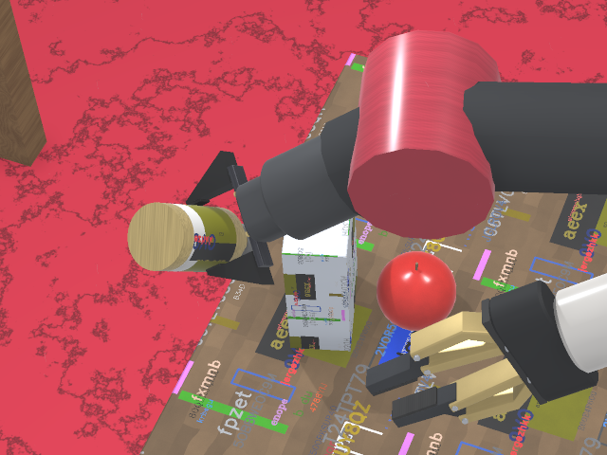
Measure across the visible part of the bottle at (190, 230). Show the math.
Real size ≈ 5.4 cm
Edge pixels: (189, 271), (191, 205)
Apparent size = √((191 - 189)² + (271 - 205)²) = 66 px
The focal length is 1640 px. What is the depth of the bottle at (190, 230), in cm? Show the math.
Distance from the camera = focal length · real size / apparent size = 1640 · 5.4 / 66 = 134.2 cm
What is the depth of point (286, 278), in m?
1.541
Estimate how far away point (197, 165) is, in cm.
284.4
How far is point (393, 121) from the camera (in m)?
1.207
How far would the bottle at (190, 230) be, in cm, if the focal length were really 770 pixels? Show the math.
Distance from the camera = focal length · real size / apparent size = 770 · 5.4 / 66 = 63.0 cm
